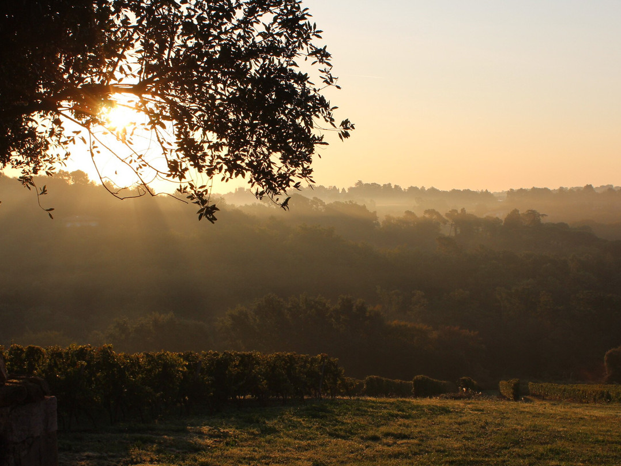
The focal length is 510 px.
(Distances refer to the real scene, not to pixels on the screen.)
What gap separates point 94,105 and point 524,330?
64.6m

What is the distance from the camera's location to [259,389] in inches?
681

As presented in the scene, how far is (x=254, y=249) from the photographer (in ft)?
261

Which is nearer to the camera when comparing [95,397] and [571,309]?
[95,397]

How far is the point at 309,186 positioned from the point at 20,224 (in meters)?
77.0

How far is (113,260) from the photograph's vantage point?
223ft

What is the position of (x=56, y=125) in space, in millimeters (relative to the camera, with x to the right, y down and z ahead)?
(-4897, -2070, 9901)

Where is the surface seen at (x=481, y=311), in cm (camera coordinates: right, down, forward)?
(2343, 1081, 7055)

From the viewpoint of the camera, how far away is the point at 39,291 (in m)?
56.4

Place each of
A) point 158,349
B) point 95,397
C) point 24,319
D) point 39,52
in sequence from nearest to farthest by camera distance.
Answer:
point 39,52
point 95,397
point 158,349
point 24,319

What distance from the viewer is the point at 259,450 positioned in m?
10.1

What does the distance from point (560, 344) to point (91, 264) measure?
58.8 metres

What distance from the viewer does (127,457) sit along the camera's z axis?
8869 mm

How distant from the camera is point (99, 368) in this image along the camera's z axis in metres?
13.6

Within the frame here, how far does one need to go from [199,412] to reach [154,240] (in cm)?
6221

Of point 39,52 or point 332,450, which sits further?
point 332,450

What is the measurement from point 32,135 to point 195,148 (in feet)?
13.2

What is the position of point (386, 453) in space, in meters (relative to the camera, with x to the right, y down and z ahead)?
(1.50, 4.40, 10.24)

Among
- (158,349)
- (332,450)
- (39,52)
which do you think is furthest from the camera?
(158,349)

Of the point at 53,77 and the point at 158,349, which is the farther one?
the point at 158,349

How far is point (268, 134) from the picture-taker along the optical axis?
7.70 meters

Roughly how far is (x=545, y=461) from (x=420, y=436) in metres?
2.96

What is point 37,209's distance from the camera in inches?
3040
